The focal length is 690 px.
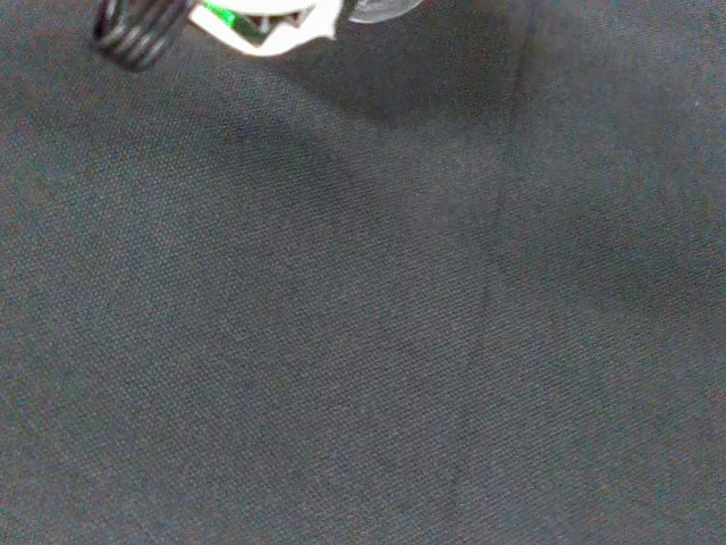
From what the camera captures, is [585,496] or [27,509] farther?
[585,496]

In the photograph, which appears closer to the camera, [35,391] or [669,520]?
[35,391]

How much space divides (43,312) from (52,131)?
3.4cm

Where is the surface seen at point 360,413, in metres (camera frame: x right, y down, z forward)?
(-0.001, 0.026, 0.129)

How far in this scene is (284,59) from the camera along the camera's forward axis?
147 millimetres

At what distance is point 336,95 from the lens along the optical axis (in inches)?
5.81

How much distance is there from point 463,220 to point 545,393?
1.55 inches

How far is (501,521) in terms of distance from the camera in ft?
0.428

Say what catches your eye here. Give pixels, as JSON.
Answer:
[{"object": "weighing funnel", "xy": [380, 10]}]

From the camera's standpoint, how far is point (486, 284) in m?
0.144

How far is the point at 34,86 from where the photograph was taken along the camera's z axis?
0.428ft

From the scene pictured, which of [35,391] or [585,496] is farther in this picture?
[585,496]

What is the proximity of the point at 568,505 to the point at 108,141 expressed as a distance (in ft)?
0.367

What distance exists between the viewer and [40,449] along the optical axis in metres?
0.114

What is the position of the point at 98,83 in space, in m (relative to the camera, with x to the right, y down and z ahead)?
(-0.051, -0.036, 0.134)

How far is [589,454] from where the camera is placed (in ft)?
0.457

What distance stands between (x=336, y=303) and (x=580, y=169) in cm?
6.7

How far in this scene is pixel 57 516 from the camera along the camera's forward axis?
111 mm
